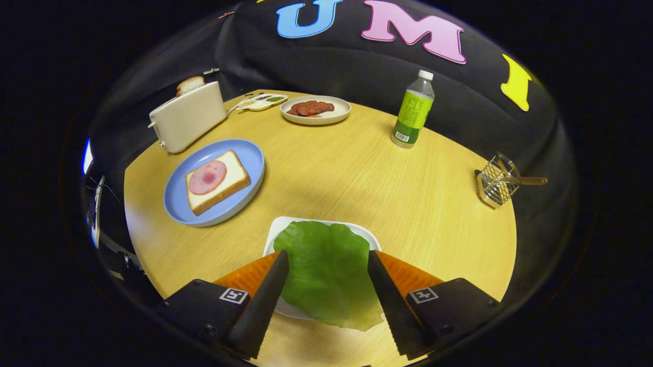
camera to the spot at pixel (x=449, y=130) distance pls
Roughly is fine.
around 468 mm
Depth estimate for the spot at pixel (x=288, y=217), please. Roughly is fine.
around 218 mm
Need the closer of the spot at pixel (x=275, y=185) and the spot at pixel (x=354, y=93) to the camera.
the spot at pixel (x=275, y=185)
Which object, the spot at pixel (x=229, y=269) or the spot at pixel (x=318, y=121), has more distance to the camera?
the spot at pixel (x=318, y=121)
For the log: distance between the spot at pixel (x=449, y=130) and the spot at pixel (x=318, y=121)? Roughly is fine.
around 473 mm
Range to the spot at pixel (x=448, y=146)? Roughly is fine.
around 405 mm
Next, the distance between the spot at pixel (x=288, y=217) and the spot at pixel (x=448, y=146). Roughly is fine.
around 492 mm
